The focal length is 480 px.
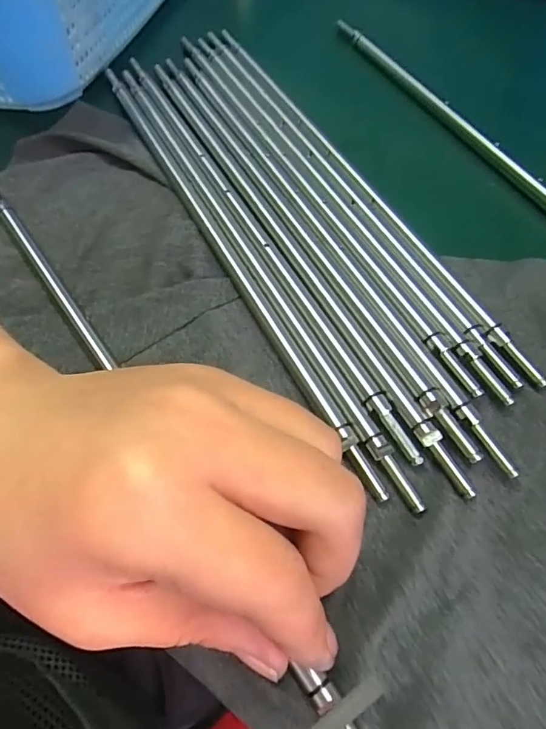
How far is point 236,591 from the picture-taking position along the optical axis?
101 millimetres

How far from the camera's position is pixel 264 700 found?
0.434 ft

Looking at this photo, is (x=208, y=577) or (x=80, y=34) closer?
(x=208, y=577)

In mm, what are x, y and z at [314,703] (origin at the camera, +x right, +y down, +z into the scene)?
(11, 89, 126)

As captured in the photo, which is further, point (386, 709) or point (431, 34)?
point (431, 34)

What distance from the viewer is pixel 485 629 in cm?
13.4

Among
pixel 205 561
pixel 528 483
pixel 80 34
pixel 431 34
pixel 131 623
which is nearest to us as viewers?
pixel 205 561

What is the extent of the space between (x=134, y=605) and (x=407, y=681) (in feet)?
0.247

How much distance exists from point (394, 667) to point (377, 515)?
0.135ft

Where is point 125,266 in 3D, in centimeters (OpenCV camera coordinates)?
(-6.6, -4.3, 21.3)

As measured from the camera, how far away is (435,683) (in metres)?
0.125

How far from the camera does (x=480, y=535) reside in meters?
0.148

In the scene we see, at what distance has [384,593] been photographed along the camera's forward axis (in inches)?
5.42

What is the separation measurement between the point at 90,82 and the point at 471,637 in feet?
1.057

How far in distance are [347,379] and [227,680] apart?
0.329 feet

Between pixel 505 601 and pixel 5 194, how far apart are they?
0.266 metres

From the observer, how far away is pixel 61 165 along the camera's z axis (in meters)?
0.240

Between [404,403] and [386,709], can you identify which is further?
[404,403]

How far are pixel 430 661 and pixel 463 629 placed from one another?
0.013 metres

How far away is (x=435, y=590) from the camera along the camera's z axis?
0.452 feet

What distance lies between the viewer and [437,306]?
0.603ft

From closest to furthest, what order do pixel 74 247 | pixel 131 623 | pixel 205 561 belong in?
pixel 205 561 < pixel 131 623 < pixel 74 247

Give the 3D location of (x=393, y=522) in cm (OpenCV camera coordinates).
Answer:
(3.8, 5.0, 15.2)
